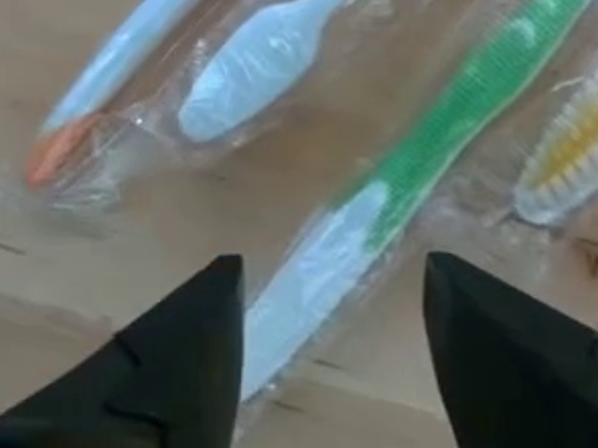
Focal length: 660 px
### Along the viewing direction, how far away is pixel 418,189?
[a] 0.276 meters
[b] 0.063 meters
[c] 0.132 meters
c

### From where this photo was taken, how far away is pixel 9,219?
[a] 0.147 meters
[b] 0.042 meters
[c] 0.064 meters
[d] 0.097 meters
a

### Which one is farther, camera-wise: pixel 173,440 or pixel 317,41?
[a] pixel 173,440
[b] pixel 317,41
b

### How far is pixel 564,398 from where the picture was taken?
[a] 0.015 meters
[b] 0.067 meters
[c] 0.032 meters
b

